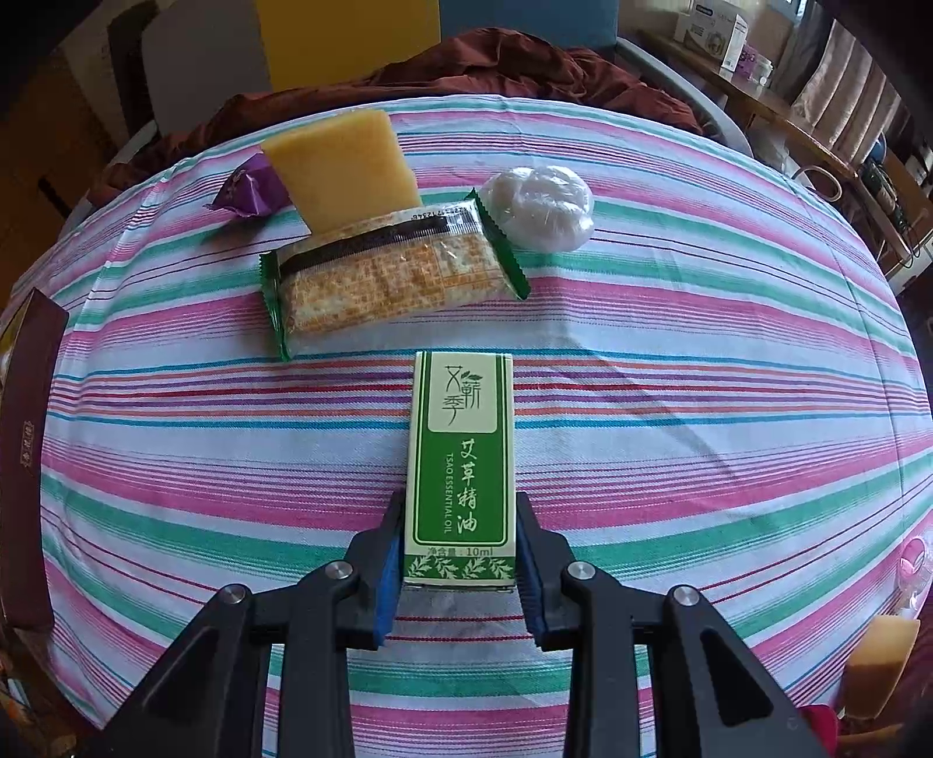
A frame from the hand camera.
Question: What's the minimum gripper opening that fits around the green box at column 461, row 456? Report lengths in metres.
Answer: approx. 0.030 metres

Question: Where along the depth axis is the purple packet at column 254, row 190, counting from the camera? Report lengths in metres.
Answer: approx. 0.154 metres

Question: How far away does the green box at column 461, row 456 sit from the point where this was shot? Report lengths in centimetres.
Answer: approx. 10.1 centimetres

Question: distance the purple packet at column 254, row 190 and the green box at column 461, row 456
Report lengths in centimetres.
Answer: approx. 19.0 centimetres

